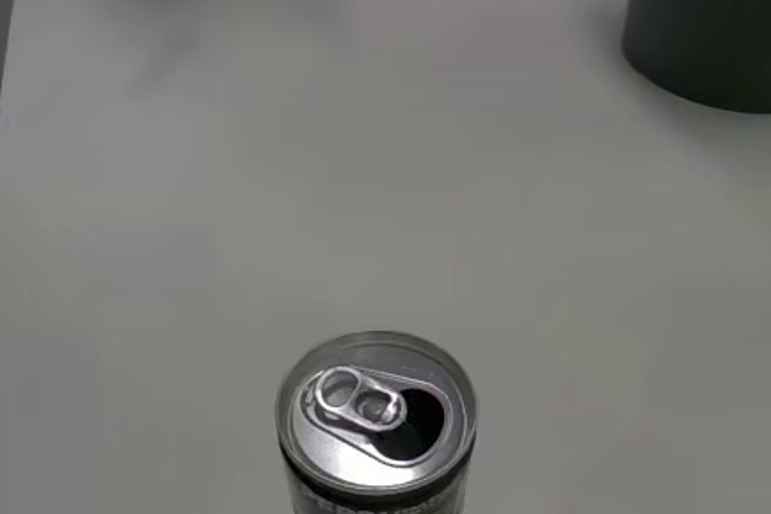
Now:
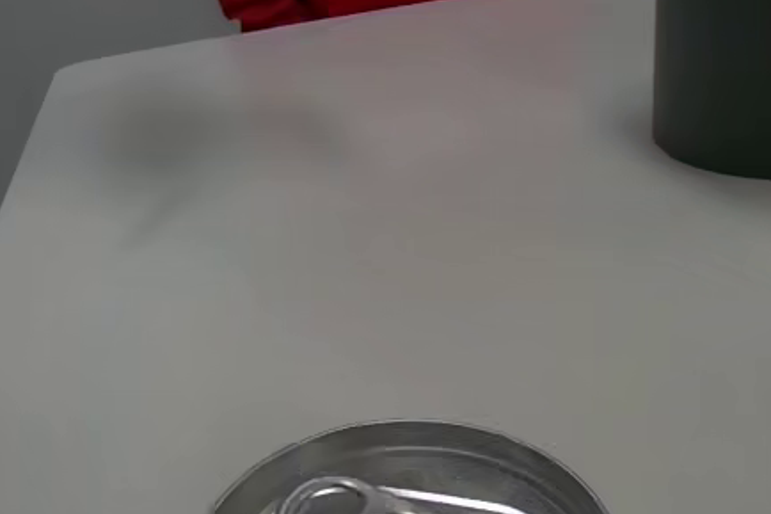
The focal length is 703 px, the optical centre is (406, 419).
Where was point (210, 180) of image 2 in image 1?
[214, 34]
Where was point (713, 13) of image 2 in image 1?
out of view
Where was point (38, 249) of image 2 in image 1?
[58, 92]
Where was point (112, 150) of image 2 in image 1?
out of view
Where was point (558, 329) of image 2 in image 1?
[505, 230]
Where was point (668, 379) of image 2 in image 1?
[580, 283]
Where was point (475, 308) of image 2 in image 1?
[442, 202]
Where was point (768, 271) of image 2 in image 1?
[681, 197]
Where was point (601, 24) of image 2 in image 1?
out of view
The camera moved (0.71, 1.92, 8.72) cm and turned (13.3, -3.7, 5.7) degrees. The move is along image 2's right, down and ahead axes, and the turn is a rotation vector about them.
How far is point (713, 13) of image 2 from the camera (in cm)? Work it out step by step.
Same point in image 1: out of view, so can't triangulate
Depth ≈ 36.8 cm
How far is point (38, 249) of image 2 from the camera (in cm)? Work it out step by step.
Same point in image 1: (58, 92)
Lens distortion: small
With the camera's turn undone = (58, 92) rotated by (-13.3, 3.7, -5.7) degrees = (114, 310)
Disparity in x = 114 - 38 = 76 px
Pixels from centre = 114 - 406 = -292 px
Depth = (focal length * move right - pixels from centre * move ahead) / disparity = (703 * 0.71 - (-292) * 8.72) / 76 = (499.13 - (-2546.24)) / 76 = 3045.37 / 76 = 40.1 cm
